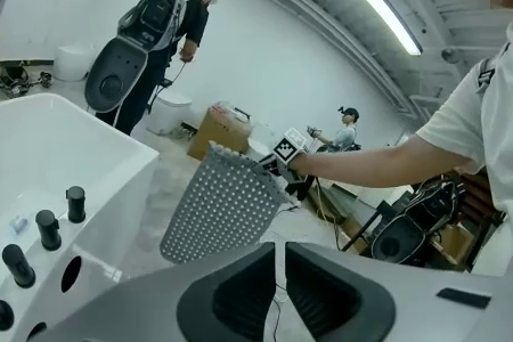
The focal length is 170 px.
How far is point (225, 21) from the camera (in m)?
2.006
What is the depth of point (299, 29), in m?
2.256
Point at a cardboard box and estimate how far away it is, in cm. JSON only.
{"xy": [224, 128], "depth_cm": 191.3}
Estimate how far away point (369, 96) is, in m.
2.911
